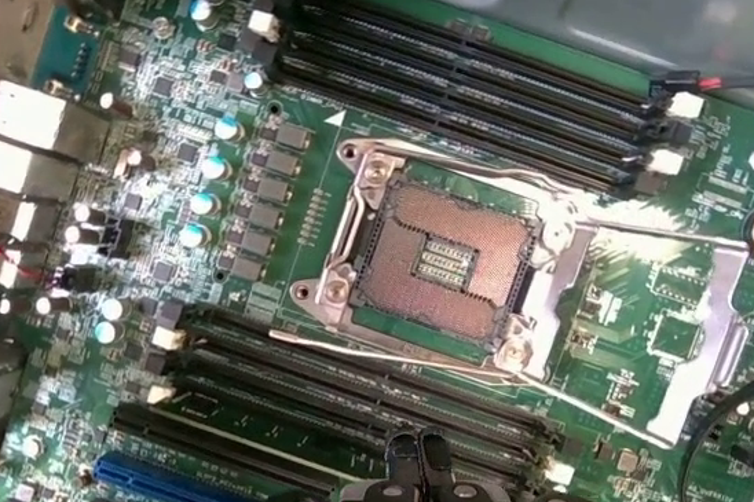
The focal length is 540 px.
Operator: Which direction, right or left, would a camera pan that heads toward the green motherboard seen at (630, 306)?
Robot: right
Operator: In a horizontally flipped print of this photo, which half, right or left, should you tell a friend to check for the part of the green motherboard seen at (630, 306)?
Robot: left
